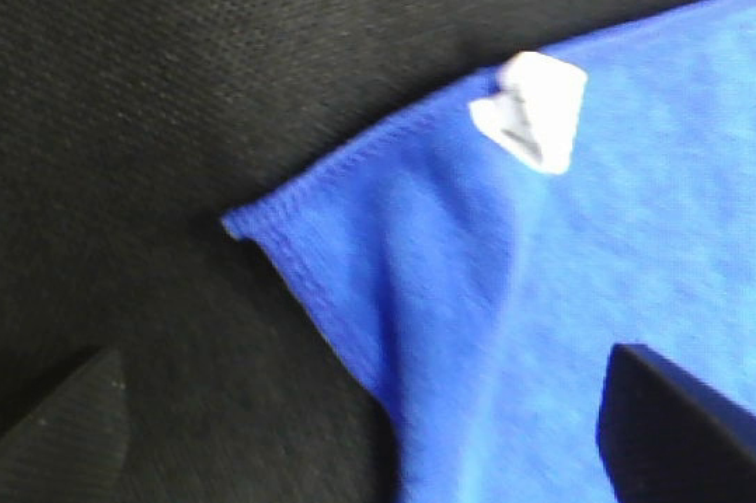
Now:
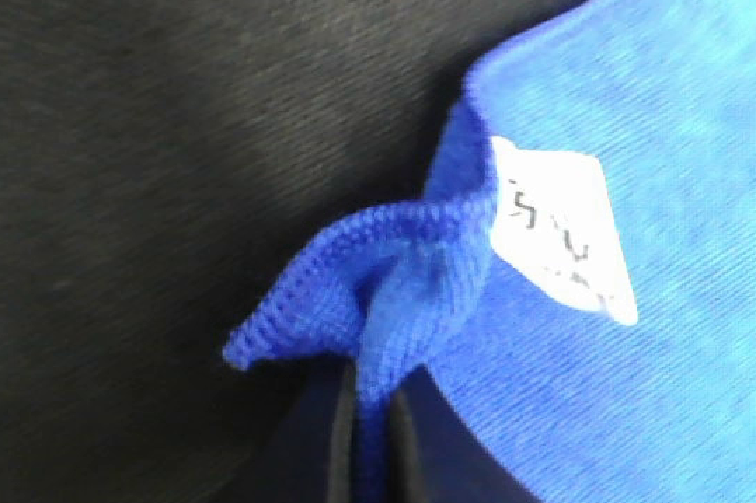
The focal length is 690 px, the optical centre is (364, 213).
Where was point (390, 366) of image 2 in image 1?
moved
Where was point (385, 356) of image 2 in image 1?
moved
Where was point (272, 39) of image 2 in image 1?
[425, 6]
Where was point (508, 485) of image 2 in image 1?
on the gripper
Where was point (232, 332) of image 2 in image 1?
moved
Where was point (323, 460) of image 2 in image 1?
on the gripper
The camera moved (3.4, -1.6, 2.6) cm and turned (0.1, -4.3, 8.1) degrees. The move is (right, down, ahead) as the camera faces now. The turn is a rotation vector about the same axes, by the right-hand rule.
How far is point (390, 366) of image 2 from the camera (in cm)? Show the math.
Same point in image 1: it moved, so can't triangulate
Estimated depth ~ 10.3 cm
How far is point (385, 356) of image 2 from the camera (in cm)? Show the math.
Same point in image 1: it moved, so can't triangulate
Estimated depth ~ 10.7 cm
